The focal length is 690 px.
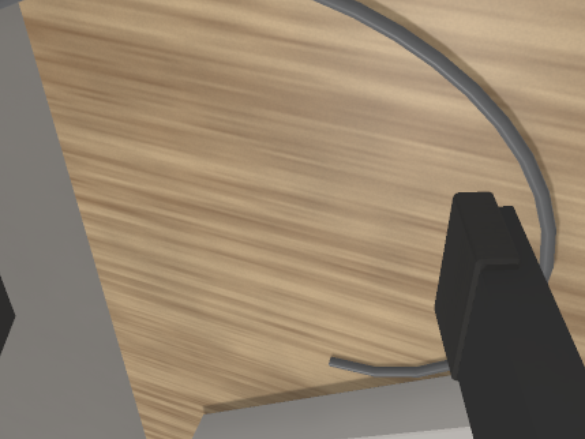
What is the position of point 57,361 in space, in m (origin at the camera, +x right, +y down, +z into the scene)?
(-0.140, 0.085, 0.407)

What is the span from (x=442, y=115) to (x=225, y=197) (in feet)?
0.290

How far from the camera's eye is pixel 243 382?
1.127 feet

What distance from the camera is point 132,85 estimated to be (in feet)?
0.753

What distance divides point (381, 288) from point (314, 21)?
10.8 centimetres

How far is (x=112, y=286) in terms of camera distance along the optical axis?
323mm

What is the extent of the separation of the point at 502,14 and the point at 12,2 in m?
0.147

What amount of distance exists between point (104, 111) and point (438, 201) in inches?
4.68

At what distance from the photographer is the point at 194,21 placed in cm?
20.4

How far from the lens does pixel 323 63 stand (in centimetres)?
19.9

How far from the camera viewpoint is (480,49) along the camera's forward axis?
18.1cm

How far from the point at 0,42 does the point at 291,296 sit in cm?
14.4

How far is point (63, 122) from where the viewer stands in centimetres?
25.4

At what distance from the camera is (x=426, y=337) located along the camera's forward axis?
27.0 cm

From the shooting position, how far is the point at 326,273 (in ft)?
0.864

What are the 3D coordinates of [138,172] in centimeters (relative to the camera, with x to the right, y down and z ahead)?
(-5.8, -1.8, 25.9)

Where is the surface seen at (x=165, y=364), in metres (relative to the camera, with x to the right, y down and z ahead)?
(-0.066, 0.076, 0.359)
